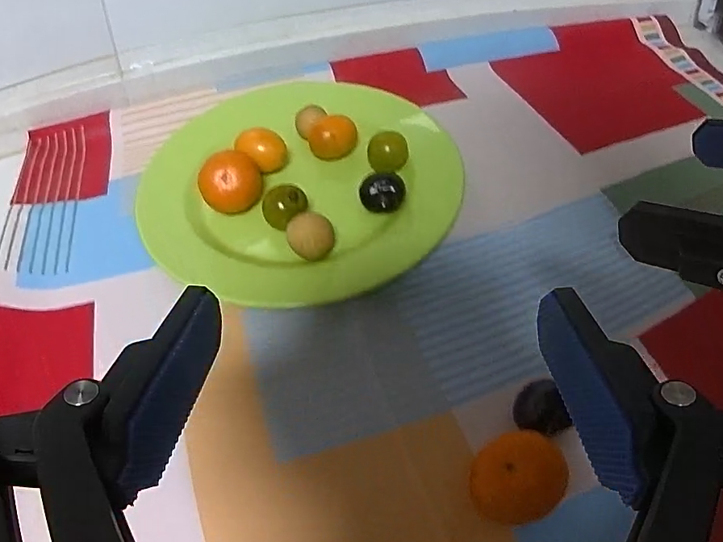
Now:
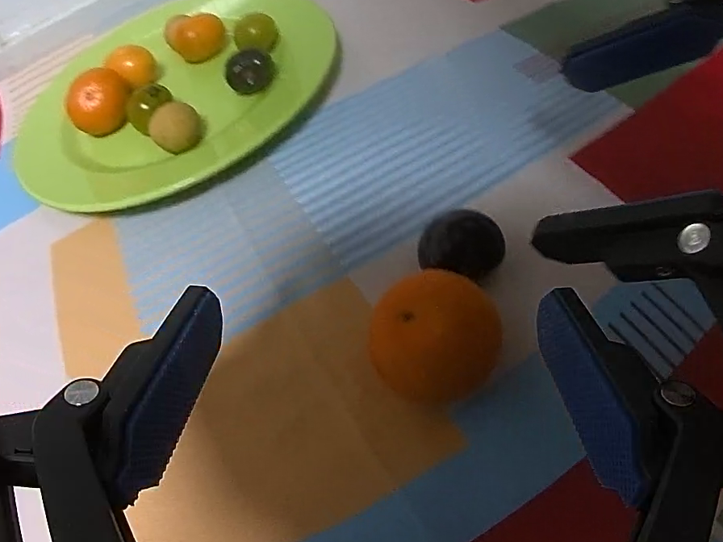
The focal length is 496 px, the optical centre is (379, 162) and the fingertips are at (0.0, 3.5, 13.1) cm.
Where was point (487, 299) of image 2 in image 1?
[560, 452]
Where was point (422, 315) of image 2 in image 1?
[519, 467]
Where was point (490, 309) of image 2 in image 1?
[564, 466]
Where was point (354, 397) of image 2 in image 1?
[447, 511]
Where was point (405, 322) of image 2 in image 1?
[507, 471]
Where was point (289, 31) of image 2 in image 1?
[418, 153]
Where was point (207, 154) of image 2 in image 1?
[336, 269]
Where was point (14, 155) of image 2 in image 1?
[132, 204]
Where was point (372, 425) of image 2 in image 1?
[454, 530]
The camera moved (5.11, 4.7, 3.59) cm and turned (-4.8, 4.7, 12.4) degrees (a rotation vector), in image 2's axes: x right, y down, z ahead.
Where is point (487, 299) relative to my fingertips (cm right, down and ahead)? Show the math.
Match in image 1: (560, 452)
Lens distortion: too large to triangulate
Estimated depth ≈ 14.3 cm
Right of the camera ≈ 3.3 cm
Down from the camera ≈ 4.1 cm
Offset = (right, down, depth) - fingertips = (3.3, 4.1, 14.3) - (0.0, 3.5, 13.1) = (3.3, 0.6, 1.2) cm
Between the fingers? maybe
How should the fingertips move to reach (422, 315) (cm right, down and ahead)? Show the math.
Match in image 1: (519, 467)
Lens distortion: too large to triangulate
Estimated depth ≈ 13.4 cm
Right of the camera ≈ 1.2 cm
Down from the camera ≈ 4.3 cm
Offset = (right, down, depth) - fingertips = (1.2, 4.3, 13.4) - (0.0, 3.5, 13.1) = (1.2, 0.8, 0.3) cm
Between the fingers? yes
